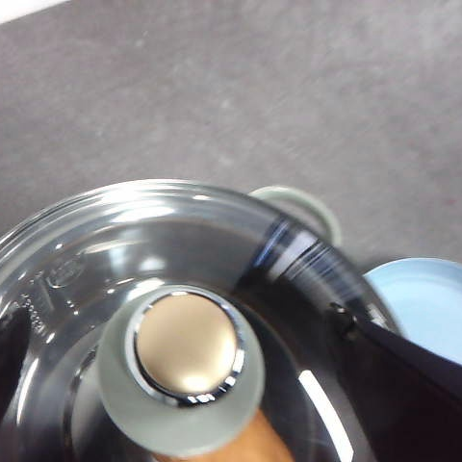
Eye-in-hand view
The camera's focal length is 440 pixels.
Left/right offset of the knob at column 187, row 370 with respect to the end effector (millimetres)? Roughly is fine. (Use "none" if it's out of view.)
3 millimeters to the right.
